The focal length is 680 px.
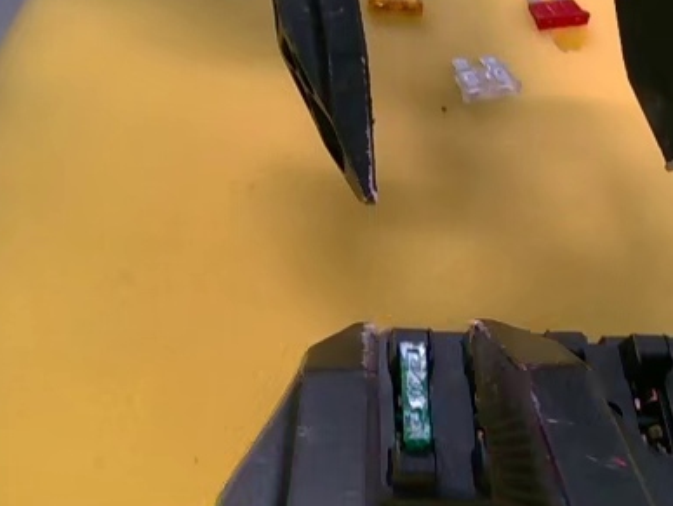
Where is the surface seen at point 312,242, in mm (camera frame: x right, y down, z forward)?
(-7, -2, 182)

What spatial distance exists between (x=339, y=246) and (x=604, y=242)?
7.5 cm

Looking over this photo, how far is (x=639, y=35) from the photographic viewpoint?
16.4 centimetres

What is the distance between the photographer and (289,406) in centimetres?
7.4

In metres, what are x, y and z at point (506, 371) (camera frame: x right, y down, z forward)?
(0.021, 0.015, 0.082)

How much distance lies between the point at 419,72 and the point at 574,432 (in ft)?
0.58

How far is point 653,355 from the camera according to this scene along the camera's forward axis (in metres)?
0.13

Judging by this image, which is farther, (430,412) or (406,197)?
(406,197)

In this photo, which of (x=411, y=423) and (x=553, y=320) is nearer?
(x=411, y=423)

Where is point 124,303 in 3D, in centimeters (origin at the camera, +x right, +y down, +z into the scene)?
(-5.2, 1.3, 16.8)

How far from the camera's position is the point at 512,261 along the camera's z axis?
0.18 m

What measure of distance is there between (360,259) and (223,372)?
0.05 metres

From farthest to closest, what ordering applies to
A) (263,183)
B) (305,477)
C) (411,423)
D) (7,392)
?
(263,183) > (7,392) > (411,423) > (305,477)

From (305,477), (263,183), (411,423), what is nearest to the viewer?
(305,477)

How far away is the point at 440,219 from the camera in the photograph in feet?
0.62

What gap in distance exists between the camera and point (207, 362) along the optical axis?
6.28 inches

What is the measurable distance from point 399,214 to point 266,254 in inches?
1.52

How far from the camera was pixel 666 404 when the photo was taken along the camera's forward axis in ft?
0.42

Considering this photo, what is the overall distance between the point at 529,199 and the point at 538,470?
0.14 meters

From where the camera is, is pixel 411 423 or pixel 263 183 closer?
pixel 411 423

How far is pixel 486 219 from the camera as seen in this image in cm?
19.0

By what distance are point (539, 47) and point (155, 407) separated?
0.585 feet

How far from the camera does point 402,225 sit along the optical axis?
0.19 meters
